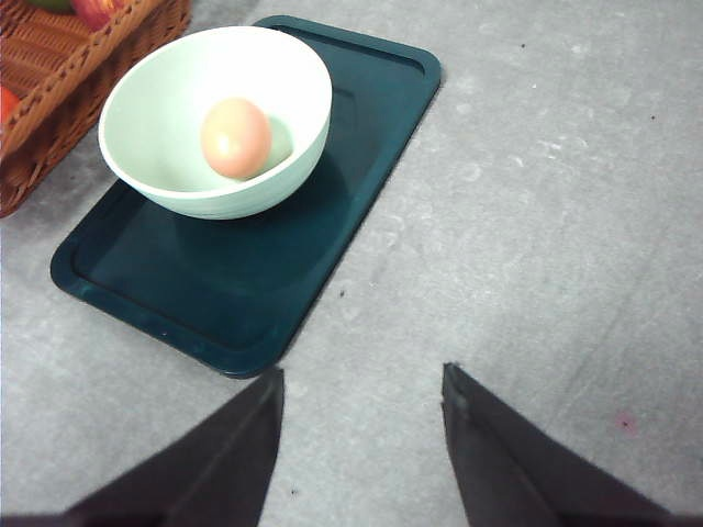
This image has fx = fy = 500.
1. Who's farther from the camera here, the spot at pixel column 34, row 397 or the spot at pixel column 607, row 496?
spot at pixel column 34, row 397
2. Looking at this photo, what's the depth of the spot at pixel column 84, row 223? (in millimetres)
324
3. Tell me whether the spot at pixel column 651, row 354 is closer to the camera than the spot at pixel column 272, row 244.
yes
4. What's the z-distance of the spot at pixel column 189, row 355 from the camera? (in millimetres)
273
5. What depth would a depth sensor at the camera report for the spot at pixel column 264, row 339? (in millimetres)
272
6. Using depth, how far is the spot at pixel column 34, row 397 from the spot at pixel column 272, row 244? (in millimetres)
155
